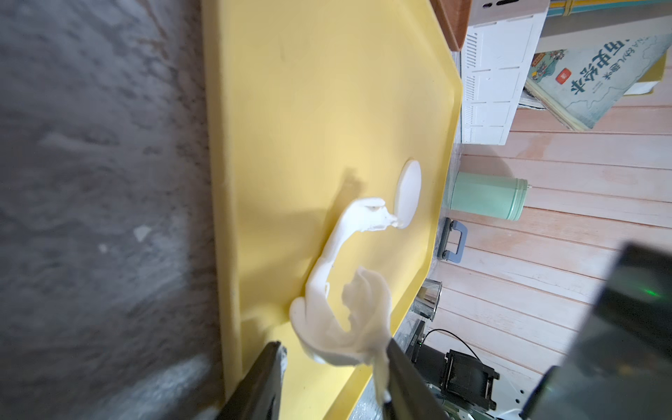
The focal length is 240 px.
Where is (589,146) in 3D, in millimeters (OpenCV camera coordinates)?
(642, -159, 582)

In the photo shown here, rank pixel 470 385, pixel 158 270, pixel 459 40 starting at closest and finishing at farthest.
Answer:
pixel 158 270, pixel 459 40, pixel 470 385

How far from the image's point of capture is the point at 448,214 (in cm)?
67.8

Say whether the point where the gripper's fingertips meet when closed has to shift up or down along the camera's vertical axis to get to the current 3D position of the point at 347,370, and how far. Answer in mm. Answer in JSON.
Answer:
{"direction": "down", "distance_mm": 70}

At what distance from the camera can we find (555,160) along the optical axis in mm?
616

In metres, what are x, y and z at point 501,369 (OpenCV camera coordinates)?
(0.526, 0.446, 0.722)

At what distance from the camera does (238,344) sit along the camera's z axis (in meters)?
0.079

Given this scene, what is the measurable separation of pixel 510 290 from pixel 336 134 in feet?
2.695

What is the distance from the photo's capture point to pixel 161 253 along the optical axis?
6.1 cm

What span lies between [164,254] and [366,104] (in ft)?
0.378

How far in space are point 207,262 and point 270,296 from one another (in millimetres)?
34

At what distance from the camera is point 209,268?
73 mm

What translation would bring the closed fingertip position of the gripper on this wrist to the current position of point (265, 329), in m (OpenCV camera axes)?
(-0.027, -0.005, 0.004)

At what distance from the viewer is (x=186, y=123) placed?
2.38 inches

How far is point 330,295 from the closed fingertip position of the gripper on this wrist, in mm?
44

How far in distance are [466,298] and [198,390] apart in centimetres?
85.4

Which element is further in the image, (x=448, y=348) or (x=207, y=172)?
(x=448, y=348)

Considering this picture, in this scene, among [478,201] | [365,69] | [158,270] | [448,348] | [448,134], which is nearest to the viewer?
[158,270]

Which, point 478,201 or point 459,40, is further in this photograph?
point 478,201

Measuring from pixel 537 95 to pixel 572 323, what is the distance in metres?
0.598

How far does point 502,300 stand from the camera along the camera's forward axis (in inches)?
27.74

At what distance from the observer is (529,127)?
63.7cm

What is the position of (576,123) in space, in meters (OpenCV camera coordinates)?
(0.396, -0.137, 0.377)

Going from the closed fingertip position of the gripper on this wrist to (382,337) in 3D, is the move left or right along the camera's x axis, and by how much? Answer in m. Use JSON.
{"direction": "right", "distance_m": 0.019}

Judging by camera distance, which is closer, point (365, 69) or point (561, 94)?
point (365, 69)

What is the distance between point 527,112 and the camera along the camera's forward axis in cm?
63.7

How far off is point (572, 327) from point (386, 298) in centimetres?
85.8
